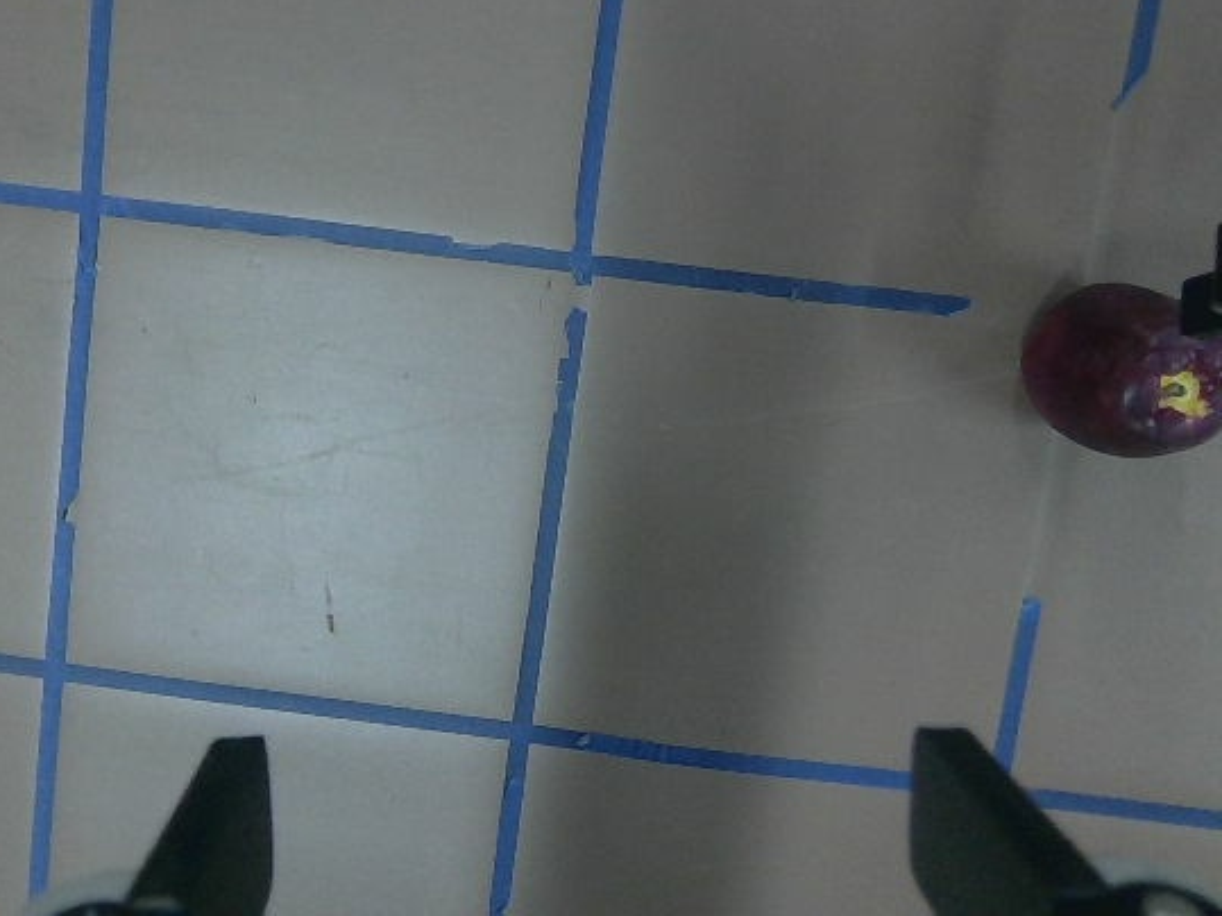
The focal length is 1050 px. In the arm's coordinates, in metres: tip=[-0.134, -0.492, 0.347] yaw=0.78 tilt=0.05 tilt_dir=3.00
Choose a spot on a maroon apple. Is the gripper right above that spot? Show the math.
Maroon apple: at (1114, 372)
Going straight down, the gripper lands at: (555, 438)
Error right in the image ≈ 0.230 m
Error up in the image ≈ 0.033 m
Image right, in the arm's axes = (cos(yaw), sin(yaw)) = (cos(0.78), sin(0.78)) = (0.711, 0.703)
Image up, in the arm's axes = (-sin(yaw), cos(yaw)) = (-0.703, 0.711)
Move = error right × image right + error up × image up = 0.230 × (0.711, 0.703) + 0.033 × (-0.703, 0.711) = (0.140, 0.185) m
Goal = tip + move = (-0.134, -0.492) + (0.140, 0.185) = (0.006, -0.307) m
Distance to move = √(0.140² + 0.185²) = 0.232 m
Lined up (within 0.02 m)? 0.232 ≥ 0.02, so no
